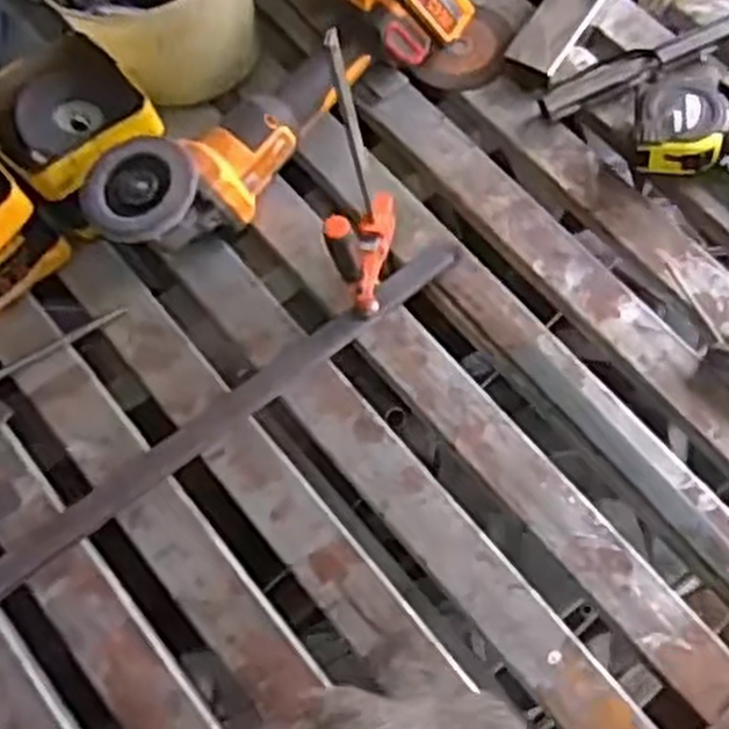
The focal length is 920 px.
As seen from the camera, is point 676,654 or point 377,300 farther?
point 377,300

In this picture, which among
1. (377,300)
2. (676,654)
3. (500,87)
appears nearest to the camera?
(676,654)

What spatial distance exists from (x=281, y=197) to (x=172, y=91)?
0.132 metres

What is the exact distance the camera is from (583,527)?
0.680 m

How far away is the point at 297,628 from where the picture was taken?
2.262 ft

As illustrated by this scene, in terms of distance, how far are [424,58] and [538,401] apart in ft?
1.150

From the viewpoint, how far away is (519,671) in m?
0.633

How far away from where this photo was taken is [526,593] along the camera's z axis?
661 millimetres

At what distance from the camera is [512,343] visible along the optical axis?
744 mm

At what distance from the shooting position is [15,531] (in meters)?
0.763

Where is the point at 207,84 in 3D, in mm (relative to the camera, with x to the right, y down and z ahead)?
(-129, -245, 869)

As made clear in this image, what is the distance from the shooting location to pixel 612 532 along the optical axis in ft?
2.185

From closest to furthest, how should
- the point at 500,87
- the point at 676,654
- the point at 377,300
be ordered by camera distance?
the point at 676,654 < the point at 377,300 < the point at 500,87

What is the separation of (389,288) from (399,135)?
173 mm

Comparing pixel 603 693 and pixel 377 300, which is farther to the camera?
pixel 377 300

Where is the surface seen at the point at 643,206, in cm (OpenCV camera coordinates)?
(24.5, -13.9, 78.0)

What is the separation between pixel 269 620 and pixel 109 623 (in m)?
0.117

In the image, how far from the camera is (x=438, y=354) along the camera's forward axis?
76.1 cm

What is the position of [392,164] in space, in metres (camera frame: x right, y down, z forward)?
(0.032, -0.185, 0.880)

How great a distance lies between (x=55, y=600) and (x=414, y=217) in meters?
0.410

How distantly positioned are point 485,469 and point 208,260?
12.08 inches

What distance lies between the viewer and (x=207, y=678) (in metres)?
0.688

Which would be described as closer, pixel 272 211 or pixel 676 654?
pixel 676 654
